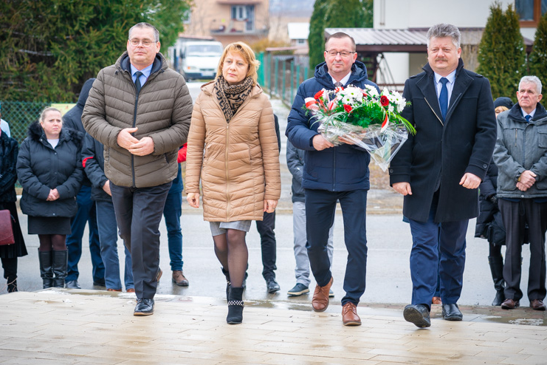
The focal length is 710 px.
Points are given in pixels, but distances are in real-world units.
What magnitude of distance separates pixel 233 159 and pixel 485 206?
3480 millimetres

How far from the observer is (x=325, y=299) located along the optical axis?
20.4ft

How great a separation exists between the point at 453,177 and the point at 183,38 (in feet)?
199

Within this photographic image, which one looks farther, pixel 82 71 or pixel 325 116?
pixel 82 71

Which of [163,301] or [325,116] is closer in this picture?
[325,116]

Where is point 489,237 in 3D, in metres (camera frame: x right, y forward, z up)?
(2.37, 7.79, -0.60)

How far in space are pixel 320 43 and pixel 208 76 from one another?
23.1 feet

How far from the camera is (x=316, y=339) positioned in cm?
522

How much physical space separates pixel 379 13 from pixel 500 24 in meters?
13.7

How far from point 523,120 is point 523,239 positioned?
4.02 feet

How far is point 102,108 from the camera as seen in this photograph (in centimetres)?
611

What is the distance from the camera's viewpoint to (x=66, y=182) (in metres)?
7.81

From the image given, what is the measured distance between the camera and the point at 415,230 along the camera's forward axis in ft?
18.9

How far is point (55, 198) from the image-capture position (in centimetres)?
769

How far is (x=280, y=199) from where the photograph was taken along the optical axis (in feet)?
48.9

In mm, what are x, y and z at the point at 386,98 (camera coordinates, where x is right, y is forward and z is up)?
(885, 5547, 657)

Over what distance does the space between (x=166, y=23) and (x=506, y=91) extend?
1064 centimetres

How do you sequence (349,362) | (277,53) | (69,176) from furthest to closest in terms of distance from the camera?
(277,53)
(69,176)
(349,362)

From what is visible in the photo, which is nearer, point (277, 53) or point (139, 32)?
point (139, 32)

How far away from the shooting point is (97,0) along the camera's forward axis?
1526 cm

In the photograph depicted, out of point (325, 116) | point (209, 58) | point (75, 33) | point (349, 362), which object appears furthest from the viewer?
point (209, 58)

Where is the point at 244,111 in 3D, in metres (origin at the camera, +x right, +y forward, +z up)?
(-0.23, 5.70, 0.57)

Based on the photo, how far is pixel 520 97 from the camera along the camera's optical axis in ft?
24.0
